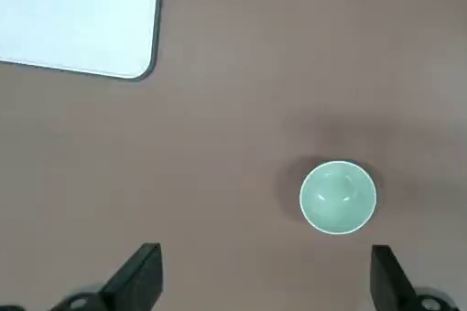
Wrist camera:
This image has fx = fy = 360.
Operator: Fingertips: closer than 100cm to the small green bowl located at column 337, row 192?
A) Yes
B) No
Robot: A
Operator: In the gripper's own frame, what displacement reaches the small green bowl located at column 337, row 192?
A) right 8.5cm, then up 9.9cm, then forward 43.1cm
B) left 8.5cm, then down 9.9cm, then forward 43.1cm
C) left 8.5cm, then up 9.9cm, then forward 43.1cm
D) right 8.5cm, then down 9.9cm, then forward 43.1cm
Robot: D
